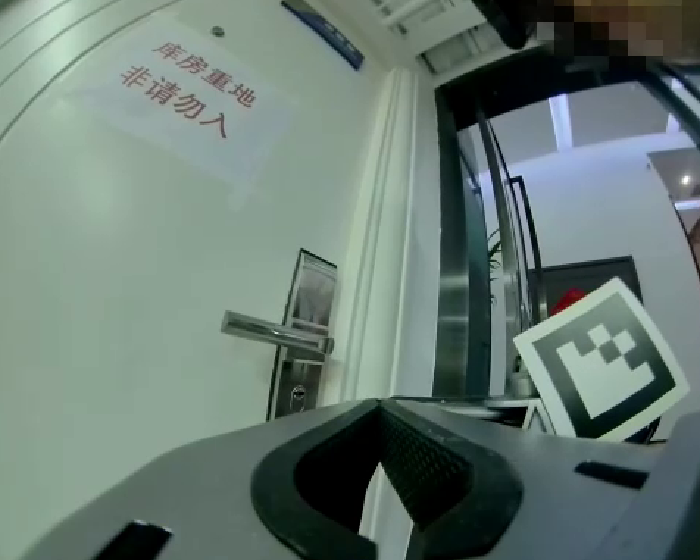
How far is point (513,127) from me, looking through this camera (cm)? Maybe 298.4 centimetres.
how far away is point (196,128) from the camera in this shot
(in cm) The camera is 23.3 centimetres from point (196,128).
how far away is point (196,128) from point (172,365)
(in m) Around 0.287 metres, point to point.
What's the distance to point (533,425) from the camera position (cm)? 6.9 centimetres or so.
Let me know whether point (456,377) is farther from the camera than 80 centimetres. No.
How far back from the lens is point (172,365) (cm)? Depth: 19.2 centimetres.
